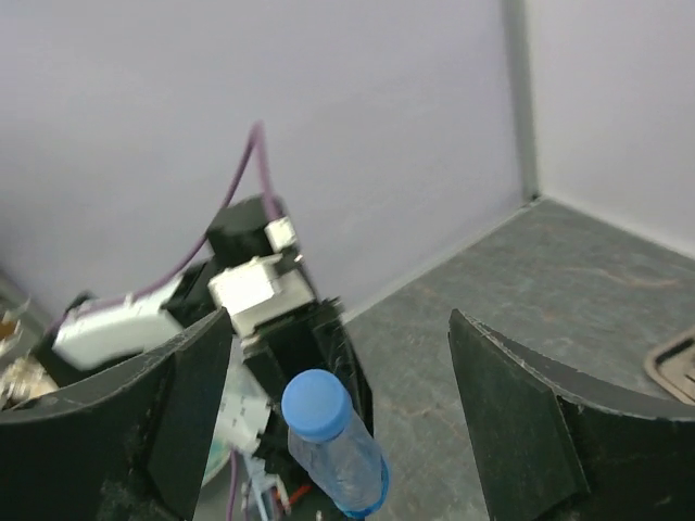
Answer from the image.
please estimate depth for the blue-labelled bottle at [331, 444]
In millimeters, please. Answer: 226 millimeters or so.
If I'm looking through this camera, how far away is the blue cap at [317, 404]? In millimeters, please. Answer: Roughly 219 millimeters.
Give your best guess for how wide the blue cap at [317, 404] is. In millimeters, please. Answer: roughly 39 millimeters
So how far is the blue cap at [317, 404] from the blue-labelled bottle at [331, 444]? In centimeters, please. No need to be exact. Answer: About 3 centimeters, straight-line.
